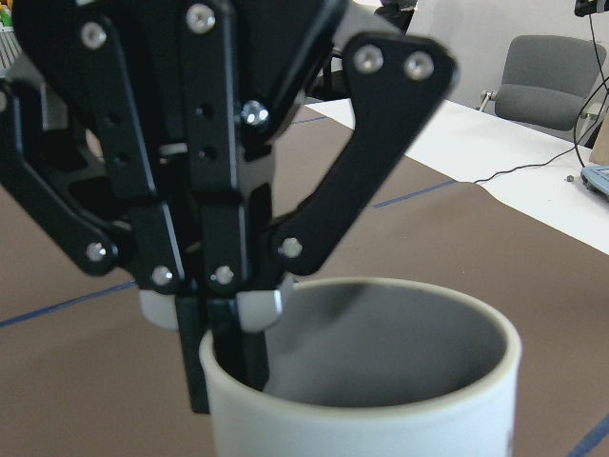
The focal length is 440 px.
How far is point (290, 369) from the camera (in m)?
0.159
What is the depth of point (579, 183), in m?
1.030
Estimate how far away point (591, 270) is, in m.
0.572
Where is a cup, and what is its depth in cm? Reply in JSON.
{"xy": [390, 367], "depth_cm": 15.7}
